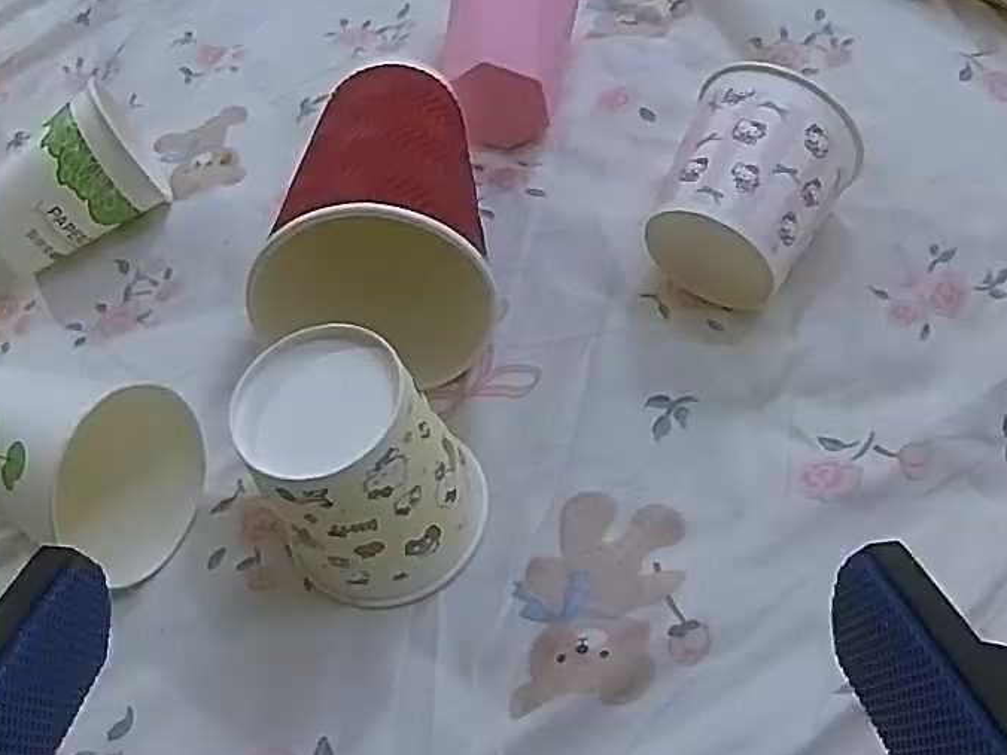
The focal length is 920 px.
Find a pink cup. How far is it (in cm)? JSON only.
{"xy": [510, 8], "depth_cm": 41.8}
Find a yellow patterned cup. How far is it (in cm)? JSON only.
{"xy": [377, 499], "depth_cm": 25.2}
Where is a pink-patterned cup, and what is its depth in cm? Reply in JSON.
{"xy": [767, 157], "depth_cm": 30.9}
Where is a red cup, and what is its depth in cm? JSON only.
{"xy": [377, 230], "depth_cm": 29.4}
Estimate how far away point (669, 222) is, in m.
0.317
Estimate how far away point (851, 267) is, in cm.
33.1
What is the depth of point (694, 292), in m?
0.340
